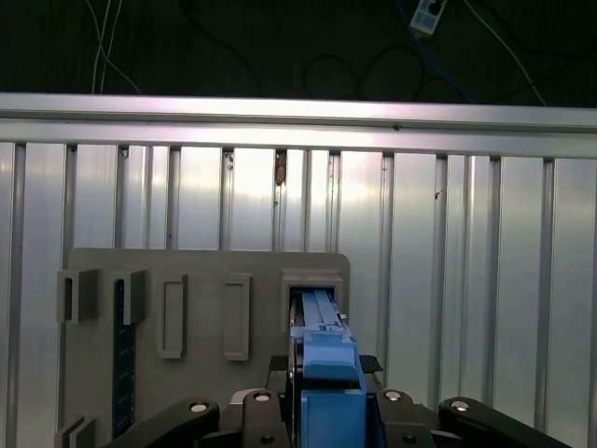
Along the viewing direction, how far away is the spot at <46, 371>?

27.9 cm

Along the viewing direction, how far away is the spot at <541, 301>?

27.5 cm

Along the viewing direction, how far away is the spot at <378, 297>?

27.6 cm

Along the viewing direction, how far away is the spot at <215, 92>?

112.5 cm

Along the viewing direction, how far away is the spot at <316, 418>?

12.0 cm

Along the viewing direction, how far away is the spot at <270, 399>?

11.0 cm

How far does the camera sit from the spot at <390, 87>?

110.5 cm

